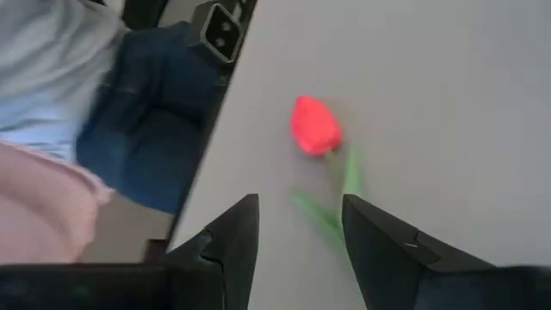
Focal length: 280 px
The photo places the red tulip at a depth of 19.5 cm.
In the real world, the longest dimension of the red tulip is about 4.7 cm.
The red tulip is roughly 3.1 cm across.
